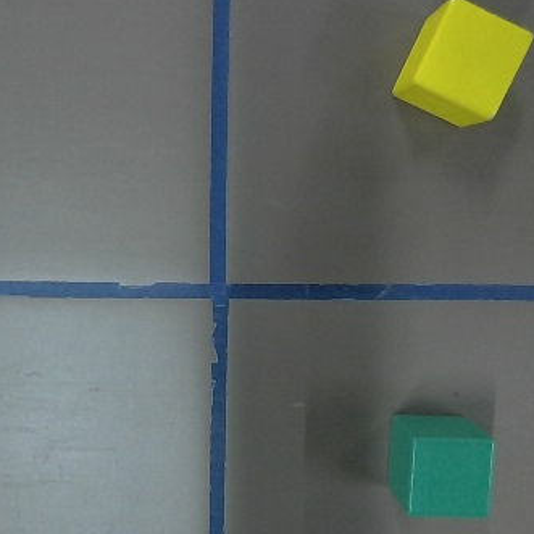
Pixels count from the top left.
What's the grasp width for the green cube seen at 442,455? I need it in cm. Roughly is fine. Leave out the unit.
6
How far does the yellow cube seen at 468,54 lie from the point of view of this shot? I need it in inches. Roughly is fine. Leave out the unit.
16
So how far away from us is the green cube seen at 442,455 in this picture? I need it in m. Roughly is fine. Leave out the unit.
0.44
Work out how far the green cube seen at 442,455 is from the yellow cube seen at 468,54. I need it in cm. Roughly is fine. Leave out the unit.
22
